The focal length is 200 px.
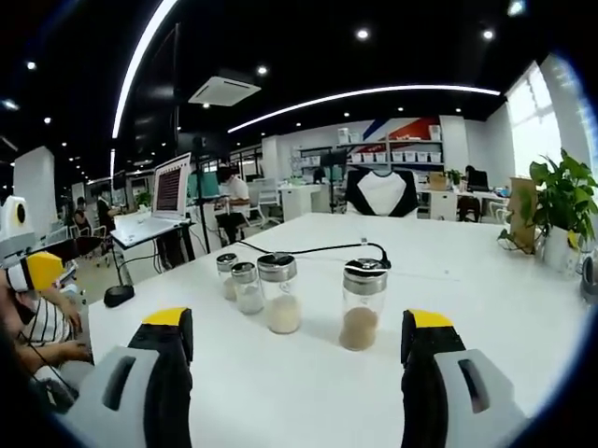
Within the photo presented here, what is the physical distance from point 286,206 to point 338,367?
346.2cm

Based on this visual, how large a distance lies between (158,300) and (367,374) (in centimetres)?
43.6

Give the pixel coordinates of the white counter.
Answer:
(486, 280)

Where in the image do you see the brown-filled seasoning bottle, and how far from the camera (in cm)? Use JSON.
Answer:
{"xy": [361, 303], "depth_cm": 20.7}

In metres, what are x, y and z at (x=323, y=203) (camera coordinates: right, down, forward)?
(0.564, -0.443, 4.213)

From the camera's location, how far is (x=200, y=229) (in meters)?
1.939

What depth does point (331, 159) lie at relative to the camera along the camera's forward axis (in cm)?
372.0

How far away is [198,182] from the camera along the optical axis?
65.15 inches

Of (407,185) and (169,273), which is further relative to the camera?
(407,185)

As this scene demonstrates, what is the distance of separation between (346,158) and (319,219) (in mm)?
3050

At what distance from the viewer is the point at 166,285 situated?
1.347ft

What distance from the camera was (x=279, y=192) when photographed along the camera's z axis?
12.363ft

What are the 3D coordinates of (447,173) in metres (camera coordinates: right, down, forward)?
(2.215, -0.748, 2.231)

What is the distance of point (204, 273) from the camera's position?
0.486 m

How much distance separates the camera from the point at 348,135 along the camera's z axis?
4.793 meters

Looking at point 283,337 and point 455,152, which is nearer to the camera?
point 283,337

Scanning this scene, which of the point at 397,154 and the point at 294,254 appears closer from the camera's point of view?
the point at 294,254

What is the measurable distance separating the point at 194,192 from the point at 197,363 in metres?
1.892

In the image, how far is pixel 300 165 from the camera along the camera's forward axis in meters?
5.982

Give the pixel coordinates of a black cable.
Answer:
(302, 252)

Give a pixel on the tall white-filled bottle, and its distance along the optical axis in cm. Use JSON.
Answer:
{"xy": [278, 293], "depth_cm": 25.1}
